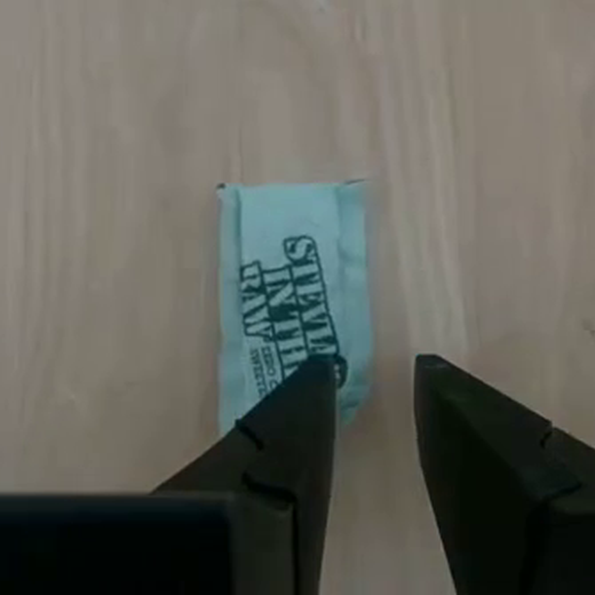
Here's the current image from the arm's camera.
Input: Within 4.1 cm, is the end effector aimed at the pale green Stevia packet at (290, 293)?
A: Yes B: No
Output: A: Yes
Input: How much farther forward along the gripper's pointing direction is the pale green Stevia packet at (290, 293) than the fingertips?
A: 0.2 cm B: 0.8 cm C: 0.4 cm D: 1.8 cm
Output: D: 1.8 cm
